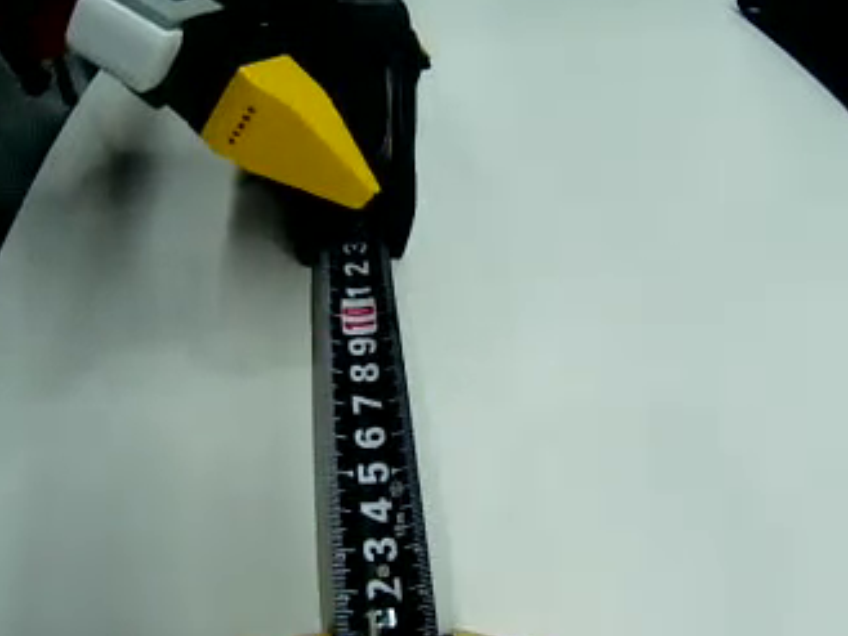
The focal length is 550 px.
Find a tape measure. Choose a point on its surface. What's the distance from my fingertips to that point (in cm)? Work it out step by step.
Where the fingertips would meet: at (390, 630), depth ≈ 12.5 cm
Tape measure: at (385, 621), depth ≈ 11.6 cm
Forward = object depth - fingertip depth = 11.6 - 12.5 = -0.9 cm
Right of the fingertips ≈ -0.2 cm
Down from the fingertips ≈ -0.7 cm
Distance = √(forward² + right² + down²) = √((-0.9)² + (-0.2)² + (-0.7)²) = 1.2 cm
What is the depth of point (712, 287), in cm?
17.9
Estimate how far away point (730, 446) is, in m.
0.147
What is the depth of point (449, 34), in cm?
27.9
